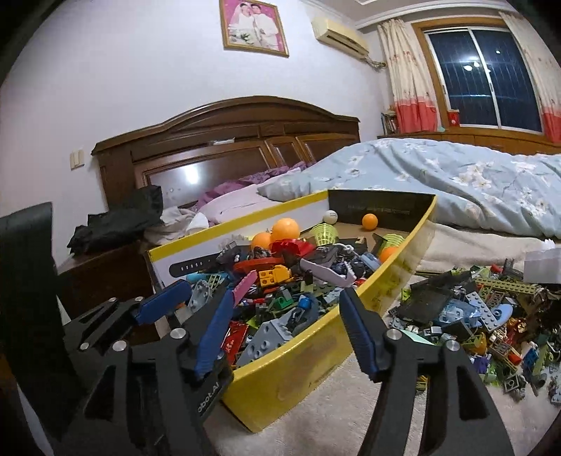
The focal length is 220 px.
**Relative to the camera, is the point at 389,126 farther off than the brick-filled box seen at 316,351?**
yes

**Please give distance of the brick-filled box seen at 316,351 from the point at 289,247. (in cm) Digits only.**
13.6

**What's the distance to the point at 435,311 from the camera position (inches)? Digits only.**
7.1

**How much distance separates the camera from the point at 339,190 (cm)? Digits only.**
57.7

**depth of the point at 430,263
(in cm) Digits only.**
30.9

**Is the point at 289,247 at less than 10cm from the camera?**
no

